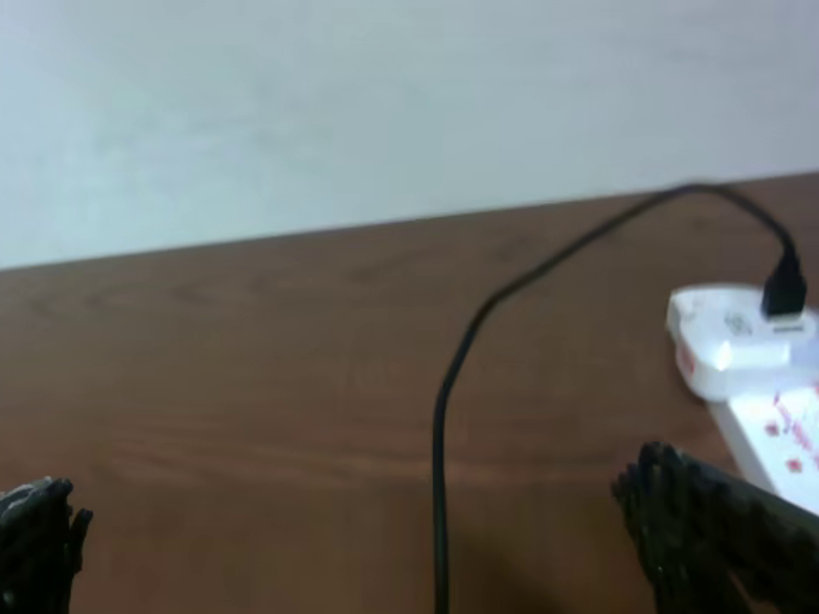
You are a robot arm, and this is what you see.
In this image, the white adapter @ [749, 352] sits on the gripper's right.
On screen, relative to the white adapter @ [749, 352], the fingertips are lower.
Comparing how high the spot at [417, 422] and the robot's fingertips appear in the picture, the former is higher.
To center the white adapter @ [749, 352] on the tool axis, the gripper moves 21.6 cm to the right and 6.8 cm down.
